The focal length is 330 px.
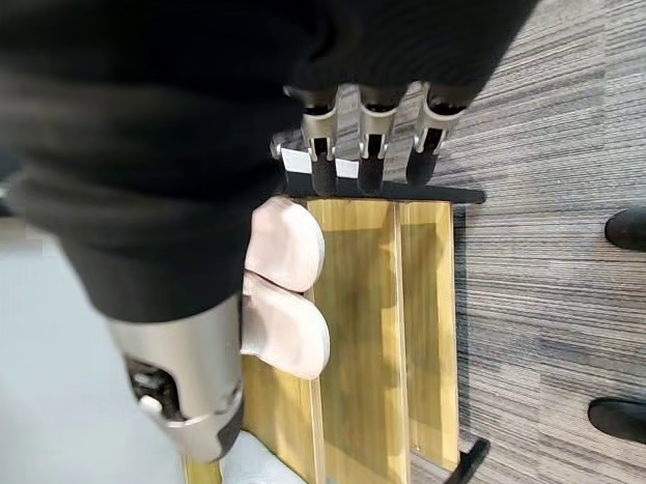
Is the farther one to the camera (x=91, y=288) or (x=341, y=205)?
(x=341, y=205)

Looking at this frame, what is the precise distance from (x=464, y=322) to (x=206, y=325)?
74.6 cm

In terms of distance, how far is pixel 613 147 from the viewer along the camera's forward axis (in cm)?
54.0

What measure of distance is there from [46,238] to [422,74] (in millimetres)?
339

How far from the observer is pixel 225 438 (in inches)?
3.24

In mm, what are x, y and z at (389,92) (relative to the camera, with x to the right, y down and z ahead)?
(22, -49, 112)

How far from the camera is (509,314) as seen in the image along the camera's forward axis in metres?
0.655

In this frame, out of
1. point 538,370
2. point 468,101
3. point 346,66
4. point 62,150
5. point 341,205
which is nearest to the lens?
point 62,150

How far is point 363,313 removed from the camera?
525 mm

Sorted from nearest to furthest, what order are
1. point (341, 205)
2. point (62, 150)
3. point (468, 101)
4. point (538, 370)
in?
point (62, 150) < point (468, 101) < point (341, 205) < point (538, 370)

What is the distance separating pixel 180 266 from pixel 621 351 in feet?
2.379

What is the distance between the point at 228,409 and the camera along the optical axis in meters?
0.078

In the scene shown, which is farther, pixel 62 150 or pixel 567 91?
pixel 567 91

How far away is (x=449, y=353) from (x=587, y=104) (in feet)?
1.595

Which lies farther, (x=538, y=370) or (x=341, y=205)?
(x=538, y=370)

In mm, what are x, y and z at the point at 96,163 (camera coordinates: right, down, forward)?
(-32, -11, 45)

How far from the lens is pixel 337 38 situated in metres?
0.057

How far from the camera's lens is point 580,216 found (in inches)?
22.54

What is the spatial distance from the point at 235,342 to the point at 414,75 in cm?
7.0

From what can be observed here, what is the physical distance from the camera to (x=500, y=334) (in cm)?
66.8

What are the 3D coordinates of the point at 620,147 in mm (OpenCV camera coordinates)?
(465, -147, 534)

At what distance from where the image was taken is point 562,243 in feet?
1.941

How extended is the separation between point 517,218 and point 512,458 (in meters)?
0.487
